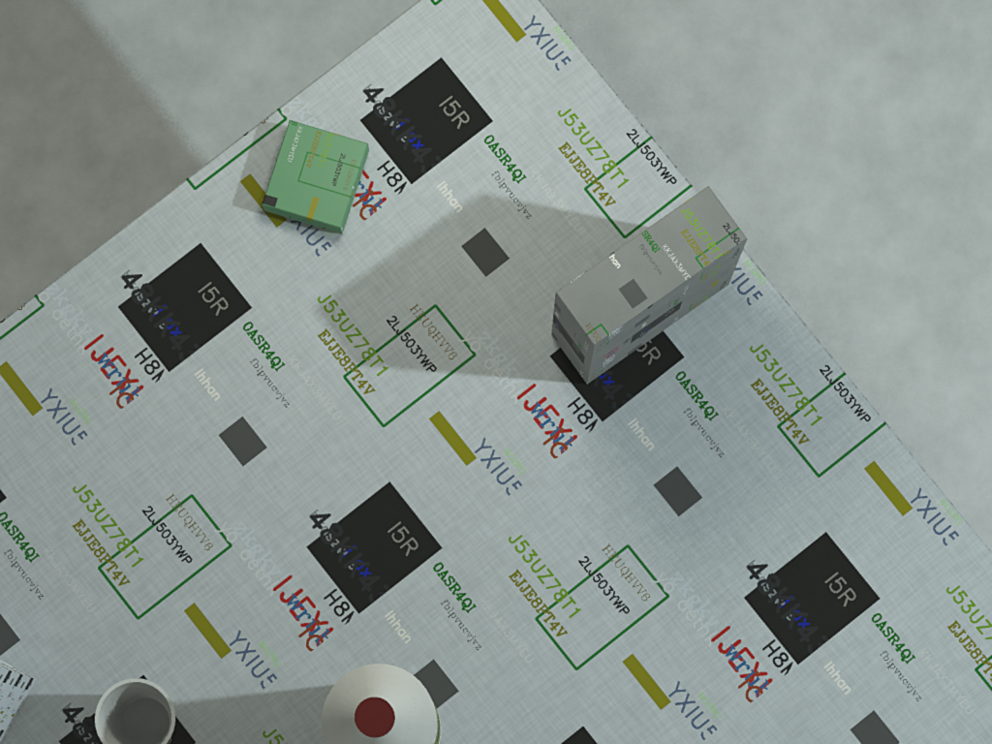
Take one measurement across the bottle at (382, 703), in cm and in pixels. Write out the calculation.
Real size ≈ 8.3 cm
Edges: (325, 703), (433, 703)
Apparent size = 433 - 325 = 108 px
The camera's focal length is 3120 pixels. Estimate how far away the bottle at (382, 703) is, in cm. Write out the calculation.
Distance = focal length × real size / apparent size = 3120 × 8.3 / 108 = 239.8 cm
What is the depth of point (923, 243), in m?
3.337
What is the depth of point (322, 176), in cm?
267.5
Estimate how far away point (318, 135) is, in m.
2.680
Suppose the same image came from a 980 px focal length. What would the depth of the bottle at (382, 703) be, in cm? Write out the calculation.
Distance = focal length × real size / apparent size = 980 × 8.3 / 108 = 75.3 cm
